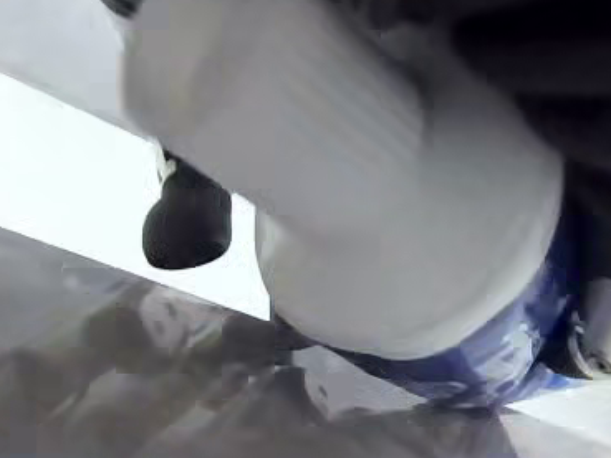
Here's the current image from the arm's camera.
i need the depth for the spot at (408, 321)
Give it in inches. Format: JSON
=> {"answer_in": 3.5}
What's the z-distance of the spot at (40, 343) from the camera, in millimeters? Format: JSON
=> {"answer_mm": 194}
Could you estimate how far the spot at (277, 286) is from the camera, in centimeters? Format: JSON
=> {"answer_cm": 9.1}
